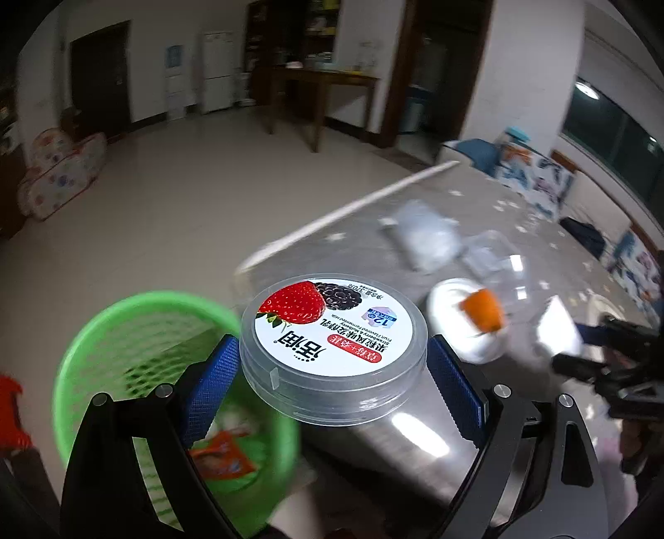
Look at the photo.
<question>What distance separates pixel (x=484, y=295) from the camera?</question>
<answer>0.226 m</answer>
<question>the depth at pixel (x=278, y=372)?</question>
<answer>0.092 m</answer>
<question>closer to camera: pixel (x=431, y=321) or pixel (x=475, y=132)?</question>
<answer>Pixel (x=431, y=321)</answer>
<question>Pixel (x=428, y=68): less than 2 m from camera?</question>
<answer>Nope</answer>
<question>Find which of pixel (x=301, y=97) and pixel (x=361, y=406) lies farther from the camera.</question>
<answer>Pixel (x=301, y=97)</answer>
<question>How far apart are pixel (x=475, y=132) and pixel (x=484, y=295) in real space, point to point?</question>
<answer>2.197 m</answer>
<question>Could you tell me how far apart pixel (x=361, y=406) and pixel (x=428, y=68) really are?</question>
<answer>4.604 m</answer>
